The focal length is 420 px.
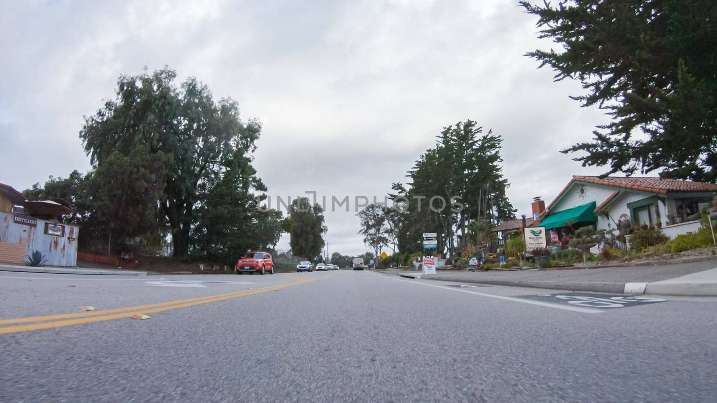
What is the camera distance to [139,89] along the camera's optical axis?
1248 inches

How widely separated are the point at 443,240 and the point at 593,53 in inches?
1451

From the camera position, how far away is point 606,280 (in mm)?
8203

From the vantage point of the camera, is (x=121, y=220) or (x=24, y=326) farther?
(x=121, y=220)

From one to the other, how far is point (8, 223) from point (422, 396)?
23411 mm

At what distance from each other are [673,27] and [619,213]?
13231 millimetres

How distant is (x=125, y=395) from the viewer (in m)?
1.62

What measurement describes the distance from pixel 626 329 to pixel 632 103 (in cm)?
916

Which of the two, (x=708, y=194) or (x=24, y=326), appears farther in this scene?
(x=708, y=194)

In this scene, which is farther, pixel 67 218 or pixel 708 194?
pixel 67 218

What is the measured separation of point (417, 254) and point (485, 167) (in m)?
13.7

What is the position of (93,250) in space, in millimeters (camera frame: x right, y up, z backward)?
(-17751, -3292, -28188)

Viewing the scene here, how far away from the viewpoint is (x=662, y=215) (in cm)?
1848

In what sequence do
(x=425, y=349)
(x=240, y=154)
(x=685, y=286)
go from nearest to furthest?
(x=425, y=349), (x=685, y=286), (x=240, y=154)

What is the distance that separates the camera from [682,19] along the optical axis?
10352 millimetres

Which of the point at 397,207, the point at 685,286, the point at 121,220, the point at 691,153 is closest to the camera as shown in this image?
the point at 685,286

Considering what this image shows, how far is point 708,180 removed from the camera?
36.6ft

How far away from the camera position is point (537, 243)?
1839 cm

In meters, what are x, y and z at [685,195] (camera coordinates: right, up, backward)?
(14.44, 0.27, -18.53)

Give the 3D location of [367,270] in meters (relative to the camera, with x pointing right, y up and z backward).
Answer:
(1.46, -11.52, -70.38)

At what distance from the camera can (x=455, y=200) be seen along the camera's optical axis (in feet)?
143

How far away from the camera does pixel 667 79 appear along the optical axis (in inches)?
469

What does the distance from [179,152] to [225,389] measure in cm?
3303
